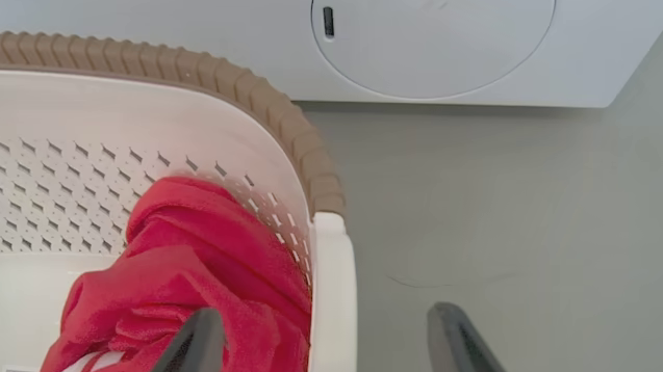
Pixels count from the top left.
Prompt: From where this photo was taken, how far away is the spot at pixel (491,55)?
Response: 8.9 inches

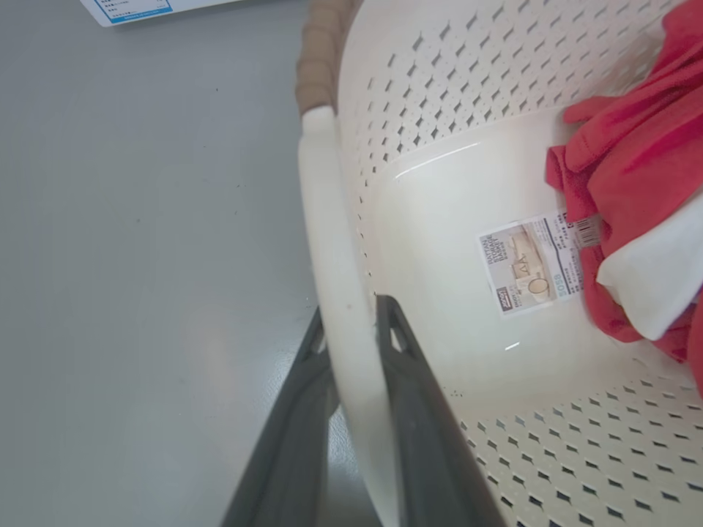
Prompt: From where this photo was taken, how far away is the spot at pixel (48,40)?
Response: 15.7 inches

